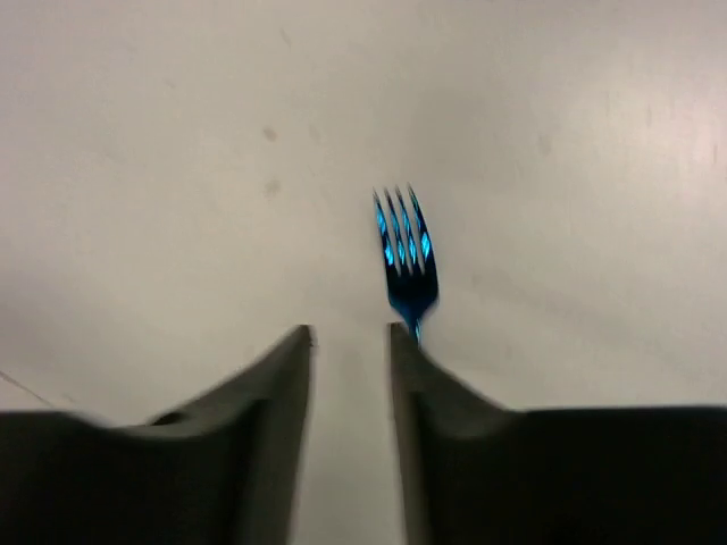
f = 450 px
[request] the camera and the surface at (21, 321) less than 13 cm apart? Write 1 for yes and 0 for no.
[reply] 0
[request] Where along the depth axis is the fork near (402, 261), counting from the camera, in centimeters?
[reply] 20.5 cm
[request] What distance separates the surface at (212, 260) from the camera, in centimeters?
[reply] 24.1 cm
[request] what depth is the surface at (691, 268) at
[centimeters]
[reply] 17.0 cm
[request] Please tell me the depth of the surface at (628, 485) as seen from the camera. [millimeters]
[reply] 30 mm
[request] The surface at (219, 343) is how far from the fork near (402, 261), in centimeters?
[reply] 11.1 cm
